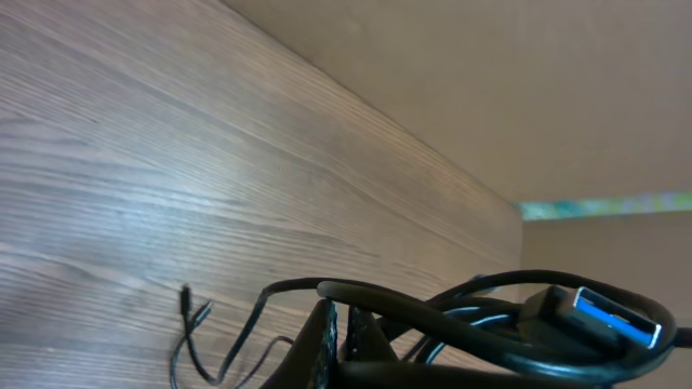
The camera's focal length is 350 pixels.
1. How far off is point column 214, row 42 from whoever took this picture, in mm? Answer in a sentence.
Point column 214, row 42 sits 473 millimeters from the camera.
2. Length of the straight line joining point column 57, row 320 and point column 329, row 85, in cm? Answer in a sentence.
As the crow flies, point column 57, row 320 to point column 329, row 85 is 46.9 centimeters.
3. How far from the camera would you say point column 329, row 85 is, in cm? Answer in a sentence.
The distance between the lens and point column 329, row 85 is 59.0 centimeters.
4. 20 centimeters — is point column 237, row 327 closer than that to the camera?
no
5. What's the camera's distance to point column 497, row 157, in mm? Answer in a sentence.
Point column 497, row 157 appears at a camera distance of 728 millimeters.
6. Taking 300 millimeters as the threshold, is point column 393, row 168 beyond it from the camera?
yes
